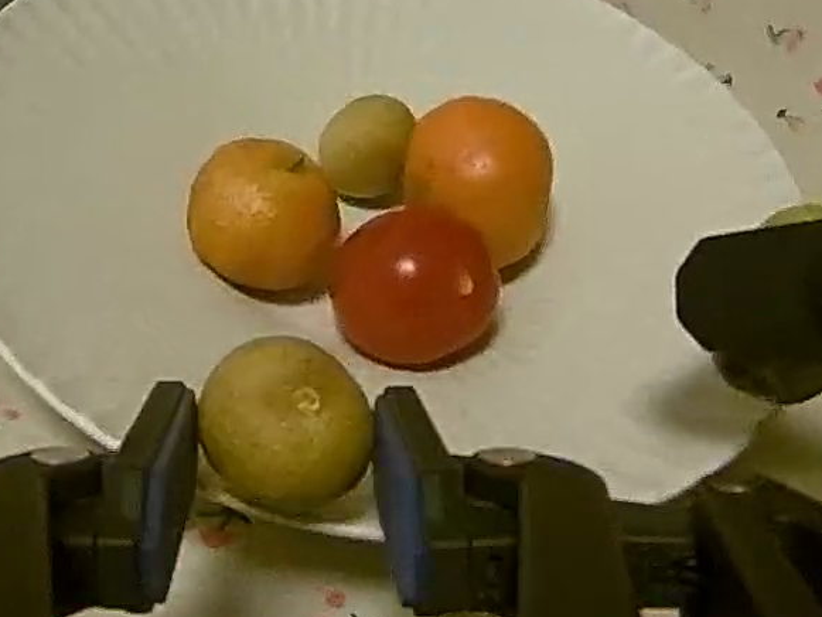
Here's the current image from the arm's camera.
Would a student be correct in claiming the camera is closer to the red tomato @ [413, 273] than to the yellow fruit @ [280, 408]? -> no
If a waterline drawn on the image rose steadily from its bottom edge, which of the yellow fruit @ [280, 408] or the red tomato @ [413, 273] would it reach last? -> the red tomato
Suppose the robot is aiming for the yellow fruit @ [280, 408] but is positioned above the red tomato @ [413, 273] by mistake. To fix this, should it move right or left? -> left
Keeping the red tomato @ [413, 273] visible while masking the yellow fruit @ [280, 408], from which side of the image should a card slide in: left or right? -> left
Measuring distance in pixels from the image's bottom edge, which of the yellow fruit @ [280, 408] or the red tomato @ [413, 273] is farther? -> the red tomato
